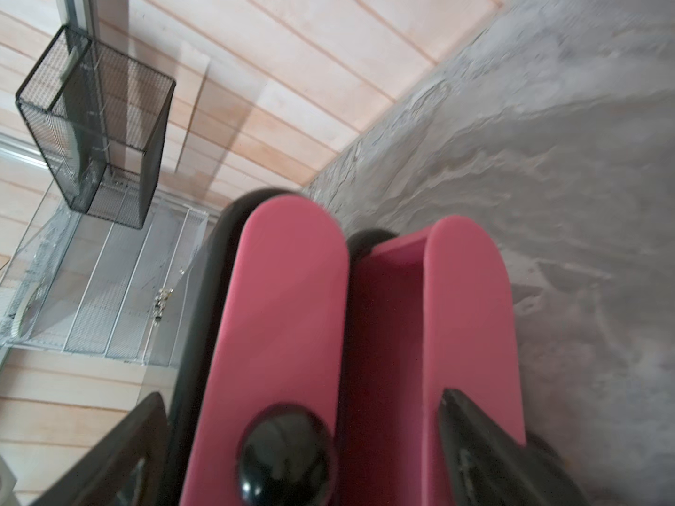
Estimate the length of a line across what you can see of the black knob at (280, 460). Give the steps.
Actual size ≈ 2.8 cm
Endpoints: (238, 460), (332, 460)
Apparent size = 332 - 238 = 94 px
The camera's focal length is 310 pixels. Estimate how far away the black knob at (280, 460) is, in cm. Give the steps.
Distance = focal length * actual size / apparent size = 310 * 2.8 / 94 = 9.2 cm
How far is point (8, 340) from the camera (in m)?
0.535
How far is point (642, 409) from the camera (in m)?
0.137
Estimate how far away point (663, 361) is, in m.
0.136
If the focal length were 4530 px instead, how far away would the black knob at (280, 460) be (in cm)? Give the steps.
Distance = focal length * actual size / apparent size = 4530 * 2.8 / 94 = 134.9 cm
